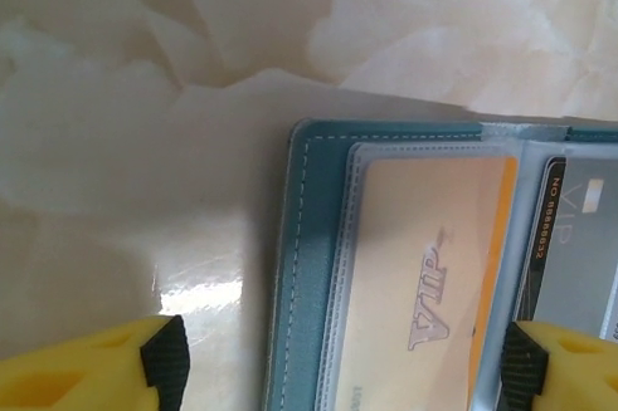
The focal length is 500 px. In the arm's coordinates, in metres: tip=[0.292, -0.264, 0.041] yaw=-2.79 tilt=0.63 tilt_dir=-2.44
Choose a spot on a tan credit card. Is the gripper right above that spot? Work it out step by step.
Tan credit card: pixel (432, 272)
Where the gripper would land: (299, 301)
Error right in the image ≈ 0.036 m
Error up in the image ≈ -0.001 m
Image right, in the arm's axes = (cos(yaw), sin(yaw)) = (cos(-2.79), sin(-2.79)) = (-0.939, -0.344)
Image up, in the arm's axes = (-sin(yaw), cos(yaw)) = (0.344, -0.939)
Move = error right * image right + error up * image up = 0.036 * (-0.939, -0.344) + (-0.001) * (0.344, -0.939) = (-0.034, -0.011) m
Goal = tip + move = (0.292, -0.264) + (-0.034, -0.011) = (0.258, -0.275) m
Distance to move = sqrt((-0.034)^2 + (-0.011)^2) = 0.036 m
Lined up (within 0.02 m)? 0.036 >= 0.02, so no
